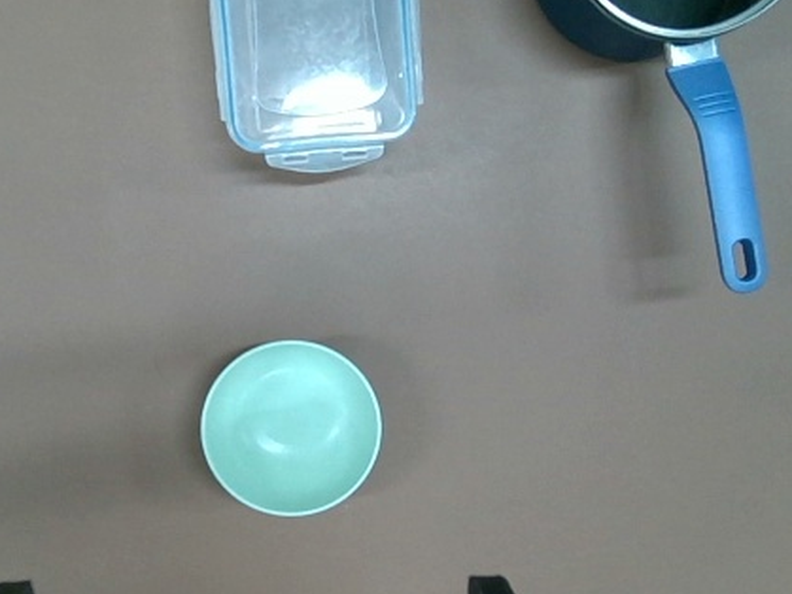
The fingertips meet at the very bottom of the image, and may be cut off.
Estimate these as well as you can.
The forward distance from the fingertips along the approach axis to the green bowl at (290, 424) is forty-two centimetres.
